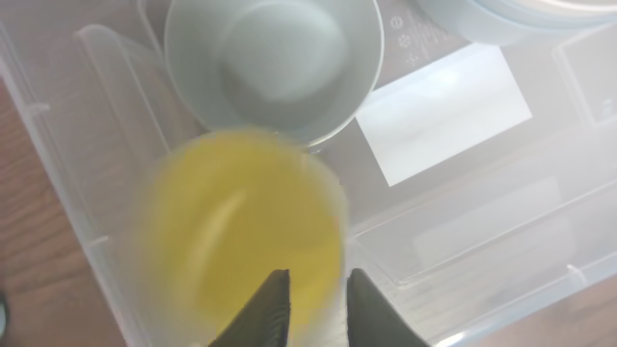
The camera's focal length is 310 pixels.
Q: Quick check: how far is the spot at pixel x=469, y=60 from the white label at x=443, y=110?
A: 42 millimeters
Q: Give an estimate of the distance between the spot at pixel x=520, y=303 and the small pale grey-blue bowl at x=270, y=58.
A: 268 millimeters
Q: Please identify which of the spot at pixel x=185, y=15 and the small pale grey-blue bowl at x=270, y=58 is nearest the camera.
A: the spot at pixel x=185, y=15
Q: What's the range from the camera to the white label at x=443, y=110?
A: 237 millimeters
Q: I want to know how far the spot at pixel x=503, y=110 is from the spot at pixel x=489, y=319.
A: 164 millimeters
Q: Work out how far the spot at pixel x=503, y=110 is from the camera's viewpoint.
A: 237 millimeters
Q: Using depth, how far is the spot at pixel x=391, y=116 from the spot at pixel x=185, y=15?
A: 153 millimeters
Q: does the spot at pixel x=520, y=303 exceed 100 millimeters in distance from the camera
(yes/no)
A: yes
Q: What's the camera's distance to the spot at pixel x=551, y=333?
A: 247 millimeters
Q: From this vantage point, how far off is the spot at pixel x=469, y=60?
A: 235 millimeters
